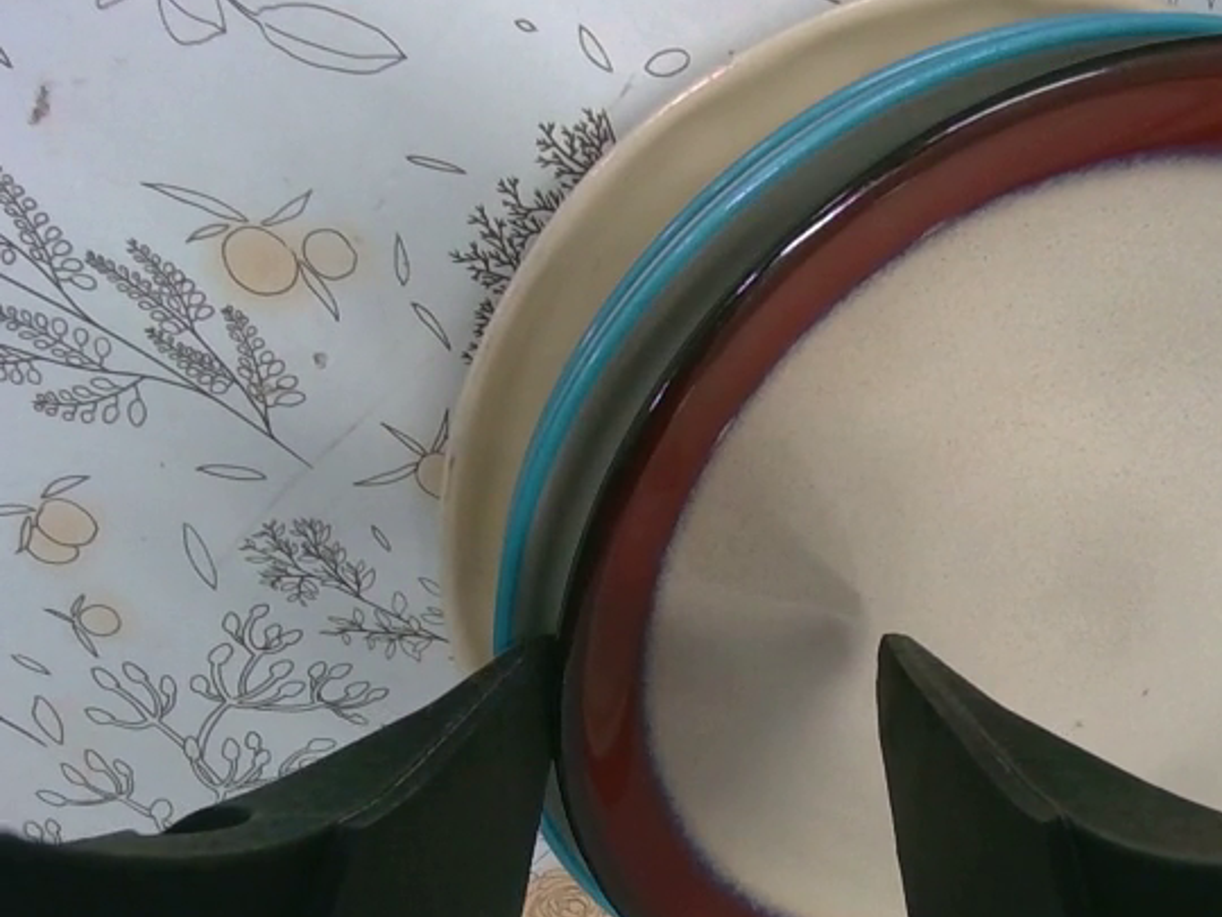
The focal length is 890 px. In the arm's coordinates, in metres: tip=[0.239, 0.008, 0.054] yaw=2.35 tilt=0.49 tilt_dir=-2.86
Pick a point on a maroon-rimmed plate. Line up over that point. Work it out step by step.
Maroon-rimmed plate: at (1078, 406)
Spot straight below the gripper: (701, 619)
Error right in the image ≈ 0.070 m
Error up in the image ≈ 0.034 m
Image right, in the arm's axes = (cos(yaw), sin(yaw)) = (cos(2.35), sin(2.35)) = (-0.703, 0.711)
Image up, in the arm's axes = (-sin(yaw), cos(yaw)) = (-0.711, -0.703)
Move = error right * image right + error up * image up = 0.070 * (-0.703, 0.711) + 0.034 * (-0.711, -0.703) = (-0.073, 0.026) m
Goal = tip + move = (0.239, 0.008) + (-0.073, 0.026) = (0.166, 0.034) m
Length of the move = sqrt((-0.073)^2 + 0.026^2) = 0.077 m
Lined up before moving (within 0.02 m)? 0.077 >= 0.02, so no
